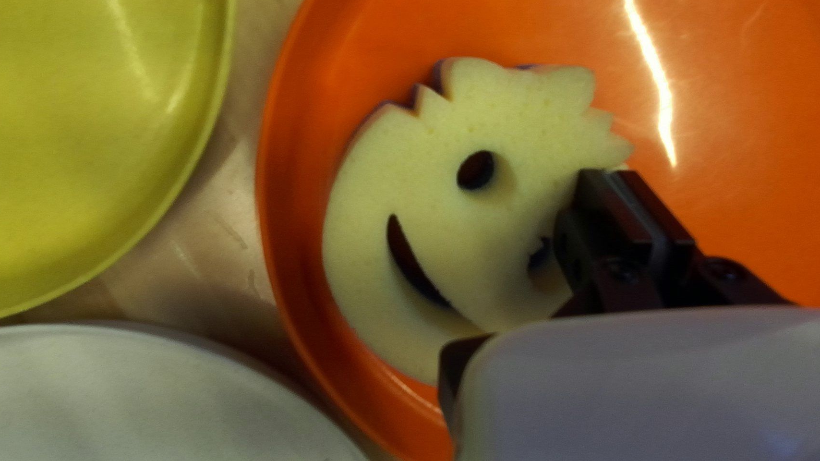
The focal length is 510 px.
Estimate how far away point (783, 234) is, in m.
0.201
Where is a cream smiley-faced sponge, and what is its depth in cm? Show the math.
Location: (506, 230)
Endpoints: (397, 368), (524, 67)
Size in pixels = √((524 − 397)² + (368 − 67)²) = 327 px
True size ≈ 10.0 cm
Depth = focal length × true size / size in pixels = 510 × 10.0 / 327 = 15.6 cm
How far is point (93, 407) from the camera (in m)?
0.206
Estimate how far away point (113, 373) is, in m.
0.202
